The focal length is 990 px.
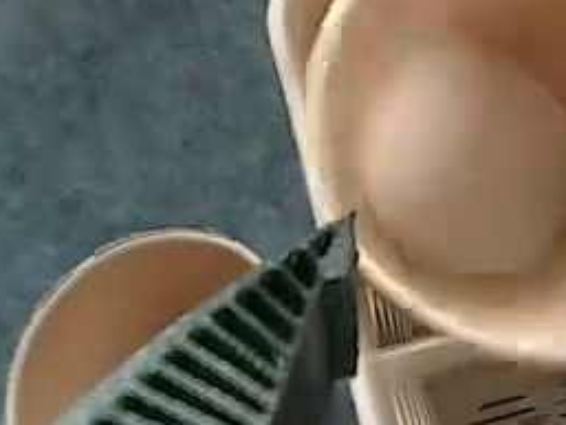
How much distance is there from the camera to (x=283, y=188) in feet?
1.084

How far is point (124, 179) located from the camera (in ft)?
1.125

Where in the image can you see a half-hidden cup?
(113, 320)

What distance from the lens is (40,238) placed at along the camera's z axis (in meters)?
0.345

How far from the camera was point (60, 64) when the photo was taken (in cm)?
35.5

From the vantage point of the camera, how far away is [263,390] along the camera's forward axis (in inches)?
4.17

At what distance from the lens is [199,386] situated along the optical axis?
0.104 m

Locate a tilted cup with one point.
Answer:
(545,100)

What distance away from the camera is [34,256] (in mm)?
344

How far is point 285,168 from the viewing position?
33.1cm
